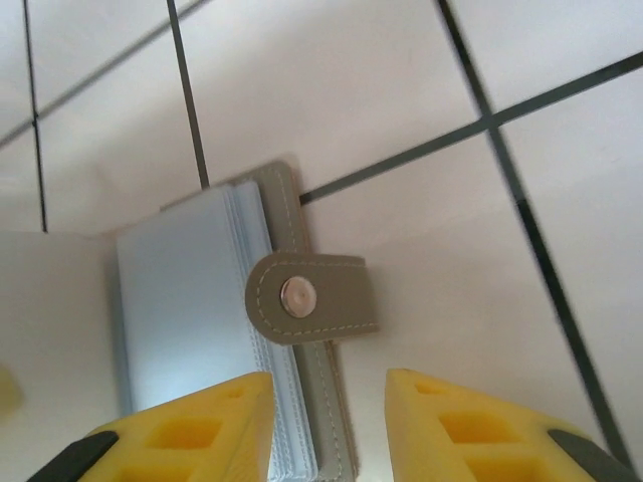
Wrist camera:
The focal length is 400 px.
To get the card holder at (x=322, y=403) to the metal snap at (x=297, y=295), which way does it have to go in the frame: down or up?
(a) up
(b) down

a

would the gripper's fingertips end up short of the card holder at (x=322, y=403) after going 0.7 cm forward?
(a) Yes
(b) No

a

